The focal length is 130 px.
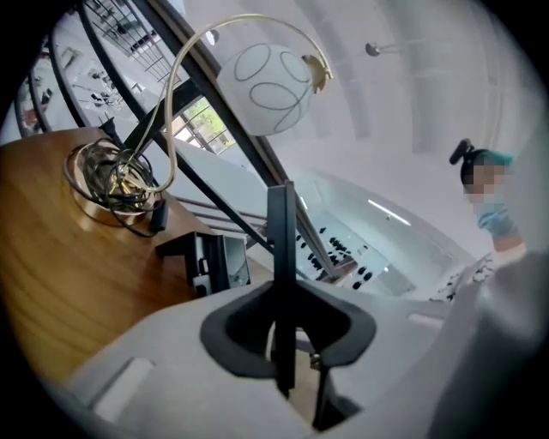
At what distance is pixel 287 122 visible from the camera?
160mm

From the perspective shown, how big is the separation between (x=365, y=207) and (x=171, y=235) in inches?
174.21

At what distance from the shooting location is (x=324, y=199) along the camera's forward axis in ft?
15.06

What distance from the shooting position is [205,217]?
1941mm

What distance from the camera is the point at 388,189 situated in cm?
171.4

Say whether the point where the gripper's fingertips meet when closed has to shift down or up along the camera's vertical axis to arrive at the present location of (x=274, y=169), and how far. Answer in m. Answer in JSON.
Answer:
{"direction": "up", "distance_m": 0.221}

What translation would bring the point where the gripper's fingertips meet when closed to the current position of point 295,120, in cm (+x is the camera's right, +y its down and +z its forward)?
(1.5, -19.9, 5.3)

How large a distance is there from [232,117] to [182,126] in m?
7.32

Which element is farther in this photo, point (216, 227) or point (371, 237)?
point (371, 237)

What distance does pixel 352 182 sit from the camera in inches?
87.04

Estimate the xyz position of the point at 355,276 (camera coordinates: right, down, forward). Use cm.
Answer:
(201.3, 152.7, 299.8)

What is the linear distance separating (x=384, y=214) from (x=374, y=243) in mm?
873

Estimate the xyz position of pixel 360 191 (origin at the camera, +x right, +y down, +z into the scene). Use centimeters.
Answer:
(152.3, -52.0, 218.5)

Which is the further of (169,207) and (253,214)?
(253,214)

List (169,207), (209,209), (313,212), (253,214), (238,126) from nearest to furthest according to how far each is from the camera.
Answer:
(169,207) → (238,126) → (209,209) → (253,214) → (313,212)

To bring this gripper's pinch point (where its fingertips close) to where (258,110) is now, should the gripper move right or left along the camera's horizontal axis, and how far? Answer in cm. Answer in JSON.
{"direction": "left", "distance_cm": 3.4}

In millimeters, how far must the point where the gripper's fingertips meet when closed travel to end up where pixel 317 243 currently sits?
688

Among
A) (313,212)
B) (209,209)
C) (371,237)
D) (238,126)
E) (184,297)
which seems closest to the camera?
(184,297)

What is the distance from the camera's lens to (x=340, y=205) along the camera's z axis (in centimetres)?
426.0

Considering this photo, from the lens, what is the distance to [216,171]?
1668 millimetres

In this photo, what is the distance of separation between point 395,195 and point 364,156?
132.4 centimetres

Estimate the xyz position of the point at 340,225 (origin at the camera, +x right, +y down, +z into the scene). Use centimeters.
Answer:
(208.7, 23.0, 417.7)

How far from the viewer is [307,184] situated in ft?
13.17

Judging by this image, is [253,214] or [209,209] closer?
[209,209]

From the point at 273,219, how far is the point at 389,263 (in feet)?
13.67

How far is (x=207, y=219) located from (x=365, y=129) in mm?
4092

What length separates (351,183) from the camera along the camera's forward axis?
2241 mm
